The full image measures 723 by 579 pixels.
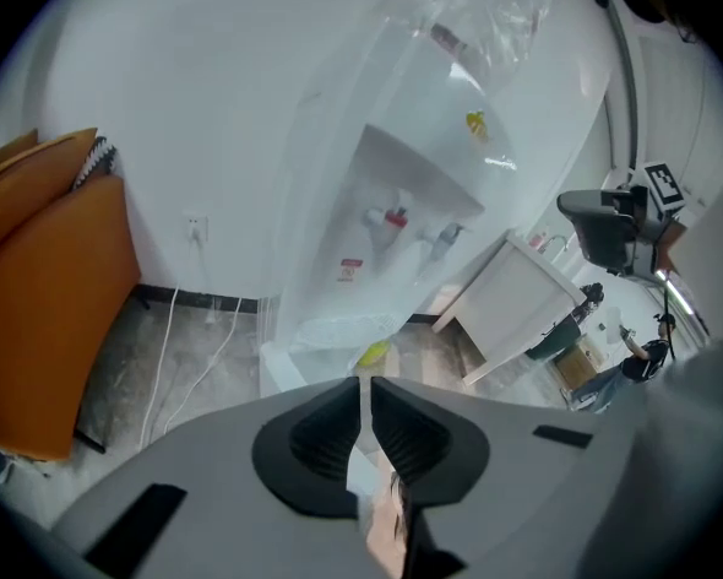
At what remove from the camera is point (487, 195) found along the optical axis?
0.650m

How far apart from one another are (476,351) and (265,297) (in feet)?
4.874

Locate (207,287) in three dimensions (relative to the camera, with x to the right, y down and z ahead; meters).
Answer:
(-0.635, -0.006, 0.646)

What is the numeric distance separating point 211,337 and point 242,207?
52.0 centimetres

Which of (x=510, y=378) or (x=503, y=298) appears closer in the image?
(x=503, y=298)

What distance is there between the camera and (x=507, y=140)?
0.486 metres

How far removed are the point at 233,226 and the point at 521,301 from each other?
1.321 meters

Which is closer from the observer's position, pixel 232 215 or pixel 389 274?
pixel 389 274

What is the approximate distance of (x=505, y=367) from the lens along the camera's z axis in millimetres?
1302

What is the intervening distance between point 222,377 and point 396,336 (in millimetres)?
882

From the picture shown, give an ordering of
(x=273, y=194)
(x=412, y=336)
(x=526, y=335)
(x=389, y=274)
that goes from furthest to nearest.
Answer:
(x=412, y=336), (x=526, y=335), (x=273, y=194), (x=389, y=274)

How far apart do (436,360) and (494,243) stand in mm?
774

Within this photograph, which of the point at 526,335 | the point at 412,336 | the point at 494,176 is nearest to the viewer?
the point at 494,176

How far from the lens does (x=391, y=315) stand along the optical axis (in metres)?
0.424

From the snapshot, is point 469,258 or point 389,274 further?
point 469,258

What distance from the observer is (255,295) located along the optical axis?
73.9 cm

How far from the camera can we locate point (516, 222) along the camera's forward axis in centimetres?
80.4

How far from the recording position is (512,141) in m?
0.489

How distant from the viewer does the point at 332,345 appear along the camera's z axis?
1.059ft

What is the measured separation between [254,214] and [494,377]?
1.757 meters

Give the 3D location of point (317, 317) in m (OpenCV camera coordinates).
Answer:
(-0.077, 0.049, 0.321)

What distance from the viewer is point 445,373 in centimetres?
100.8

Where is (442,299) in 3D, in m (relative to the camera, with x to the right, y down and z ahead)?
(0.526, 0.069, 1.131)
